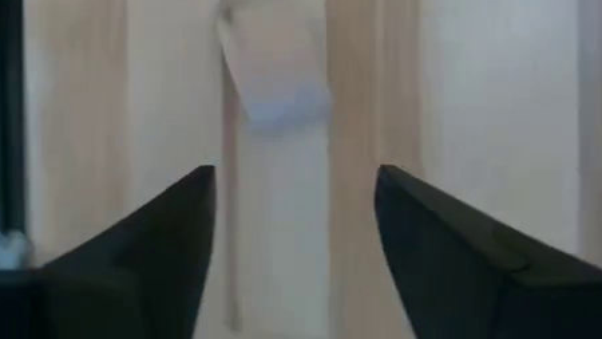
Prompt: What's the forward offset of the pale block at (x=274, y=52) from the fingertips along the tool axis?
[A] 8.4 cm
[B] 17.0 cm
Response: [A]

